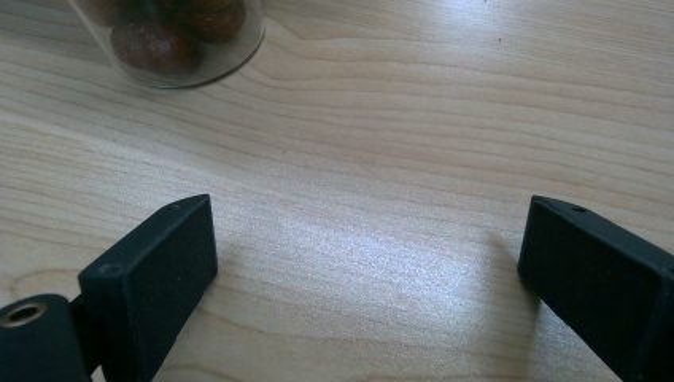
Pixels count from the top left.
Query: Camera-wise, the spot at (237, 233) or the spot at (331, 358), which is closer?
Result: the spot at (331, 358)
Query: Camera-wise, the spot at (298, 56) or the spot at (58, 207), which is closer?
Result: the spot at (58, 207)
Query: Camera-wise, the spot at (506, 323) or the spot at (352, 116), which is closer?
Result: the spot at (506, 323)
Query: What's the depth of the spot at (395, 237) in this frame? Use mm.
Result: 129 millimeters
